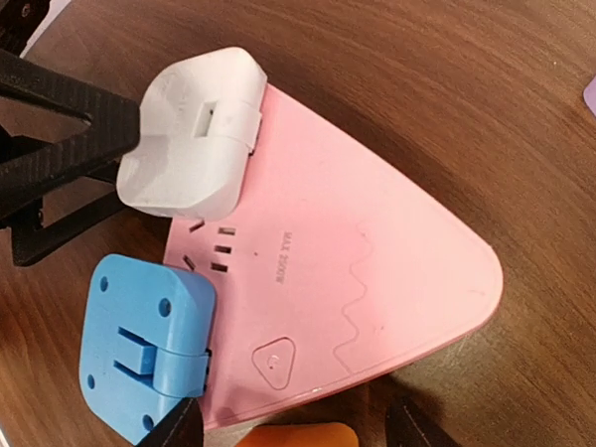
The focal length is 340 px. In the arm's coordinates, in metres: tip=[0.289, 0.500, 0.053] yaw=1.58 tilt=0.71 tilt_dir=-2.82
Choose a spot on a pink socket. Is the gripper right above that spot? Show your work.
Pink socket: pixel (364, 288)
Where the gripper would land: (294, 416)
Error right in the image: about 0.022 m
Error up in the image: about 0.038 m
Image right, in the arm's axes = (cos(yaw), sin(yaw)) = (cos(1.58), sin(1.58)) = (-0.009, 1.000)
Image up, in the arm's axes = (-sin(yaw), cos(yaw)) = (-1.000, -0.009)
Move = error right * image right + error up * image up = 0.022 * (-0.009, 1.000) + 0.038 * (-1.000, -0.009) = (-0.038, 0.022) m
Target = tip + move = (0.289, 0.500) + (-0.038, 0.022) = (0.251, 0.522) m
Distance to move = sqrt((-0.038)^2 + 0.022^2) = 0.044 m
Lined up (within 0.02 m)? 0.044 >= 0.02, so no
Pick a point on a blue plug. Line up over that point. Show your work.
Blue plug: pixel (145, 348)
Where the gripper would land: (294, 416)
Error right in the image: about -0.045 m
Error up in the image: about 0.020 m
Image right, in the arm's axes = (cos(yaw), sin(yaw)) = (cos(1.58), sin(1.58)) = (-0.009, 1.000)
Image up, in the arm's axes = (-sin(yaw), cos(yaw)) = (-1.000, -0.009)
Move = error right * image right + error up * image up = -0.045 * (-0.009, 1.000) + 0.020 * (-1.000, -0.009) = (-0.020, -0.045) m
Target = tip + move = (0.289, 0.500) + (-0.020, -0.045) = (0.269, 0.455) m
Distance to move = sqrt((-0.020)^2 + (-0.045)^2) = 0.049 m
Lined up before the move (within 0.02 m)? 0.049 >= 0.02, so no
